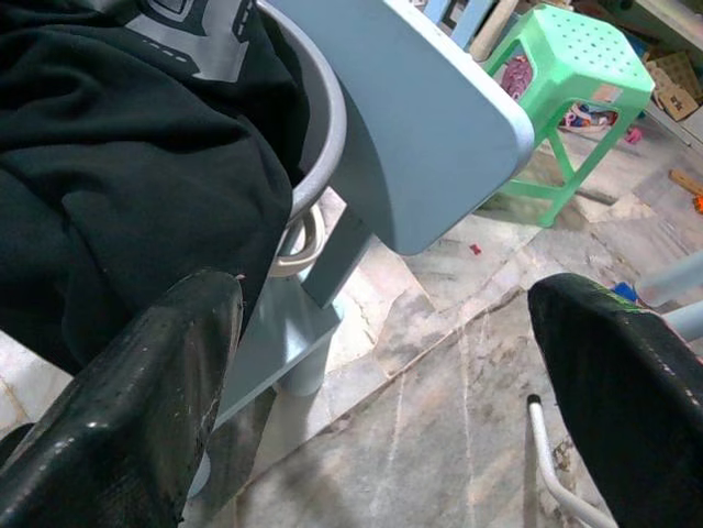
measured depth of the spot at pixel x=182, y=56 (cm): 30.3
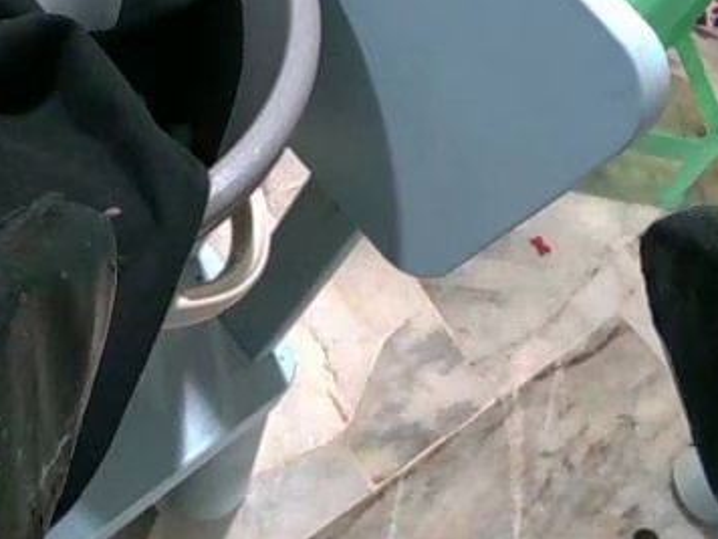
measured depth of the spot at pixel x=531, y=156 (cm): 34.2
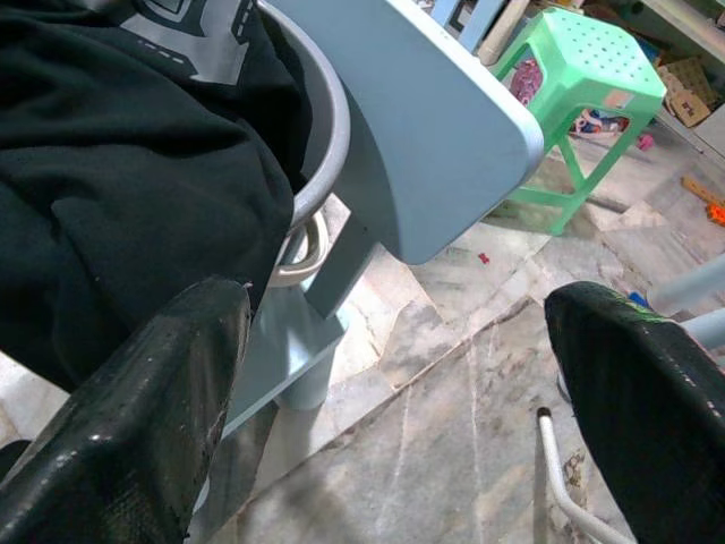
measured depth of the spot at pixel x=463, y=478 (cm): 78.0
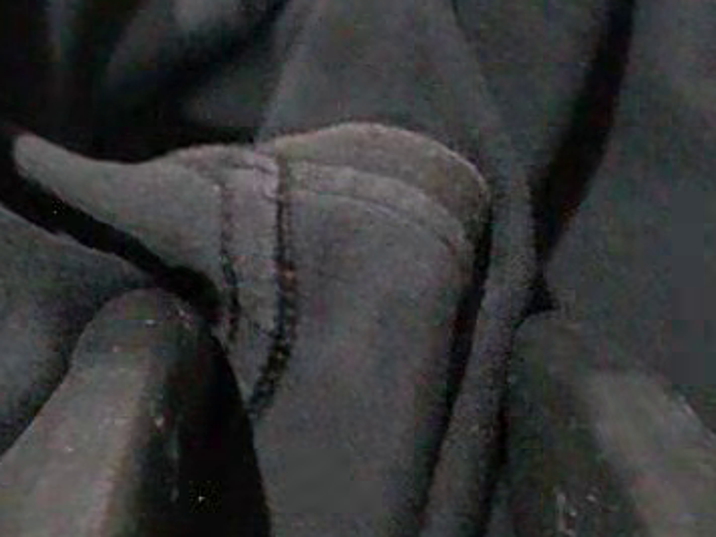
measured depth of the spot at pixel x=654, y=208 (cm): 11.4
